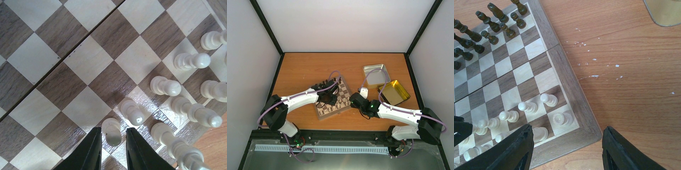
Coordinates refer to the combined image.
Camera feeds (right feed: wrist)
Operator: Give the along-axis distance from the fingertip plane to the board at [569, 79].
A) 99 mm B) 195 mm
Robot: A)
